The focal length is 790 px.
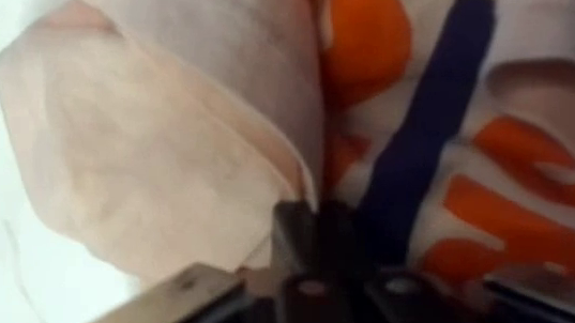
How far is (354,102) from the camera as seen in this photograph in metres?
0.180

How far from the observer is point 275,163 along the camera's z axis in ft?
0.562

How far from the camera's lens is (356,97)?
18.0 centimetres

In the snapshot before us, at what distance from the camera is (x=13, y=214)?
25.4 centimetres

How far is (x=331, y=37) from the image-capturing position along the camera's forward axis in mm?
180

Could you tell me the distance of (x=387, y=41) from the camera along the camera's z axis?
176 mm
